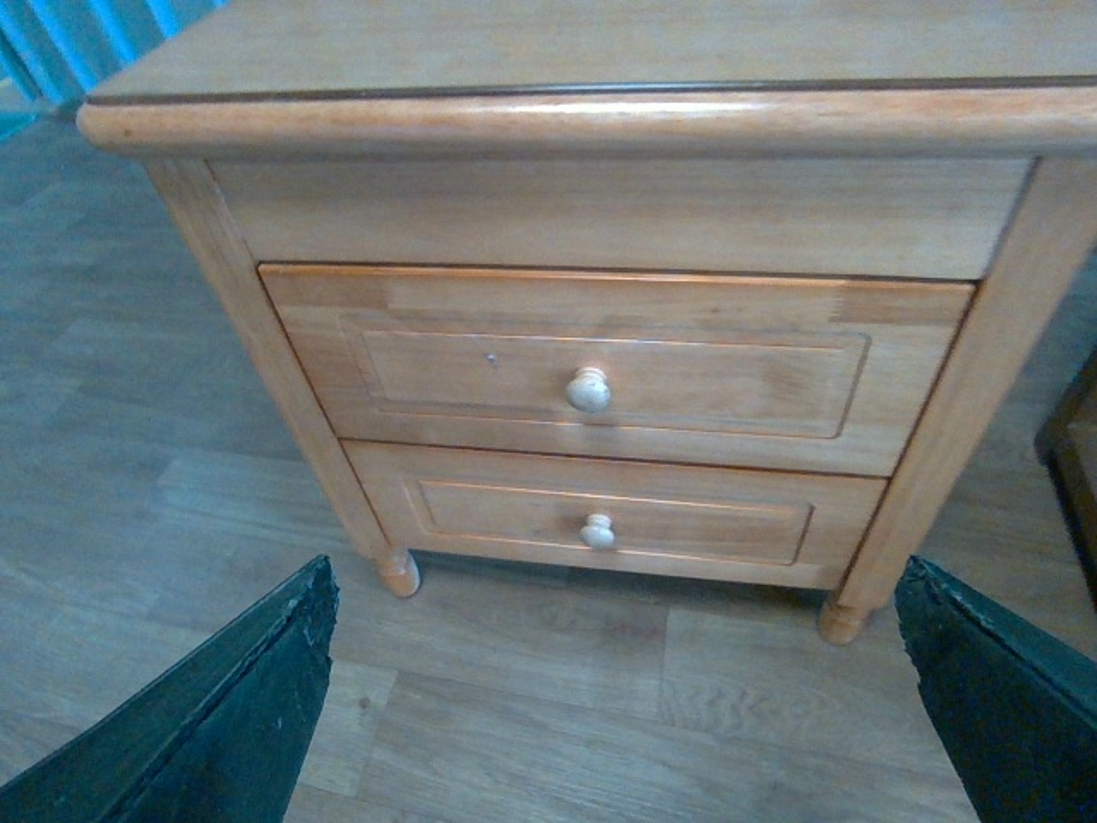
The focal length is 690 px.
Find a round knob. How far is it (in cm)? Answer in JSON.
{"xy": [588, 390], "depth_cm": 37.7}
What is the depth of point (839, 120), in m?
0.259
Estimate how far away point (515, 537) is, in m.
0.555
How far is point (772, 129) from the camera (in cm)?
26.5
